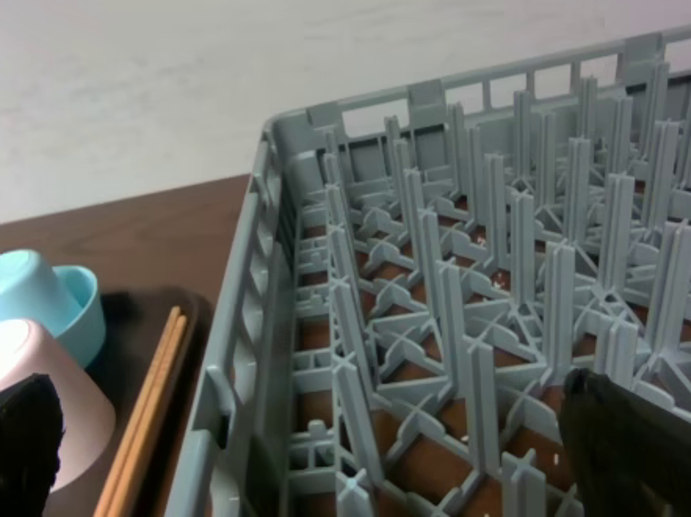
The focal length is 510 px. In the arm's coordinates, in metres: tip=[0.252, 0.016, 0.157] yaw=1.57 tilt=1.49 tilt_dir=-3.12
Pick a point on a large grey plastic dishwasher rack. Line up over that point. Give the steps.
Large grey plastic dishwasher rack: at (486, 245)
Spot straight below the gripper: below the picture
Offset right in the picture ~ 0.105 m
Offset up in the picture ~ 0.265 m
Picture right, in the arm's axes = (cos(yaw), sin(yaw)) = (cos(1.57), sin(1.57)) = (0.001, 1.000)
Picture up, in the arm's axes = (-sin(yaw), cos(yaw)) = (-1.000, 0.001)
Move = offset right * picture right + offset up * picture up = 0.105 * (0.001, 1.000) + 0.265 * (-1.000, 0.001) = (-0.265, 0.105) m
Goal = tip + move = (0.252, 0.016) + (-0.265, 0.105) = (-0.013, 0.121) m
Distance to move = sqrt((-0.265)**2 + 0.105**2) = 0.285 m
Already lined up (within 0.02 m)? 0.285 >= 0.02, so no
